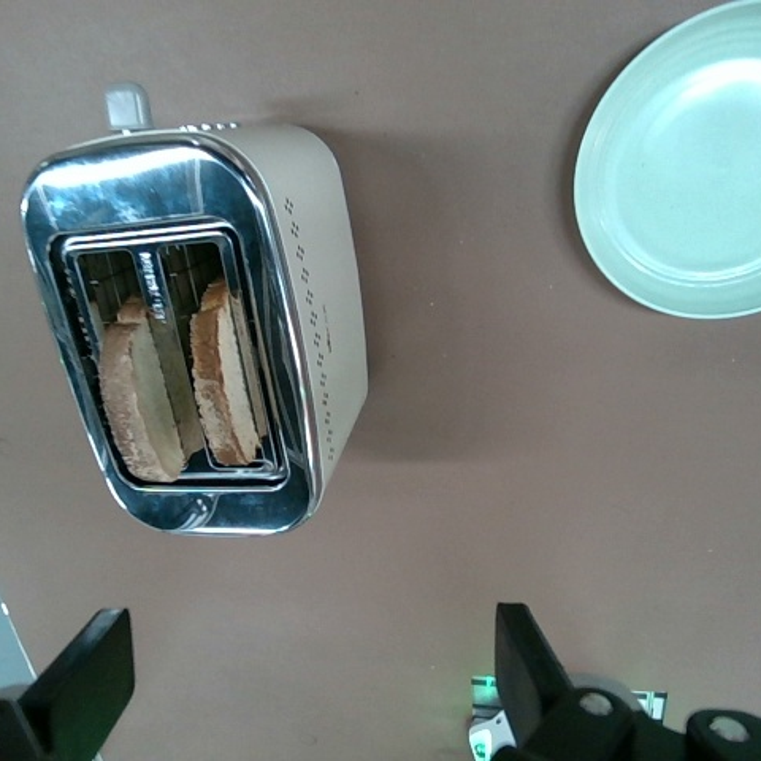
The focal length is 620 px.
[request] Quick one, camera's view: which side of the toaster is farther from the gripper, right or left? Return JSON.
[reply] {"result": "left"}
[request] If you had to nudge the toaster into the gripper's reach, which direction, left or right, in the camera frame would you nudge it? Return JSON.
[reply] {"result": "right"}
